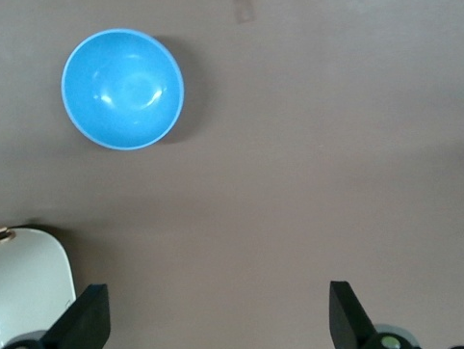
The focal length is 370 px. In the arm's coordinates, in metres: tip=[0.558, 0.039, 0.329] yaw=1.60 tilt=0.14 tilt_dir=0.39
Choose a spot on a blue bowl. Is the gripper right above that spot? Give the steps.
Blue bowl: at (122, 82)
Spot straight below the gripper: (224, 141)
Gap right in the image: about -0.123 m
Gap up in the image: about 0.080 m
Image right, in the arm's axes = (cos(yaw), sin(yaw)) = (cos(1.60), sin(1.60)) = (-0.029, 1.000)
Image up, in the arm's axes = (-sin(yaw), cos(yaw)) = (-1.000, -0.029)
Move = gap right * image right + gap up * image up = -0.123 * (-0.029, 1.000) + 0.080 * (-1.000, -0.029) = (-0.076, -0.125) m
New position = tip + move = (0.558, 0.039) + (-0.076, -0.125) = (0.482, -0.086) m
Length of the move = sqrt((-0.076)^2 + (-0.125)^2) = 0.146 m
Lined up (within 0.02 m)? 0.146 >= 0.02, so no
